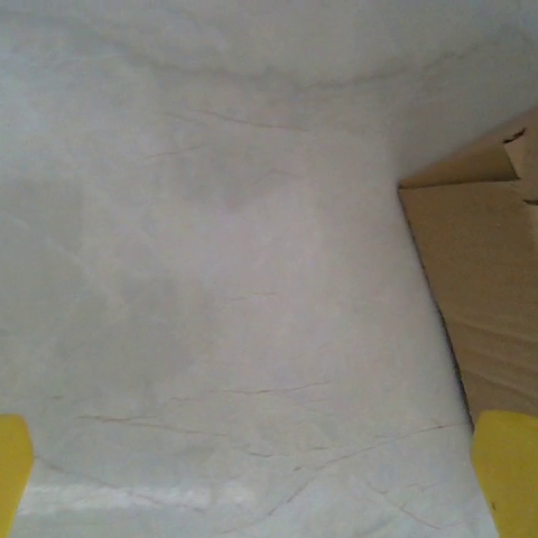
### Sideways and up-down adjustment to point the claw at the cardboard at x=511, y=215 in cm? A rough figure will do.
Slide 8 cm right and 3 cm up.

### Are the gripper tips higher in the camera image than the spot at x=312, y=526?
Yes.

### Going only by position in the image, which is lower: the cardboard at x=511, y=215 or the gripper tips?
In the image, the gripper tips appear lower than the cardboard at x=511, y=215.

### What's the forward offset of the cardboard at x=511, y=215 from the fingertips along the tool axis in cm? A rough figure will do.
6 cm forward.

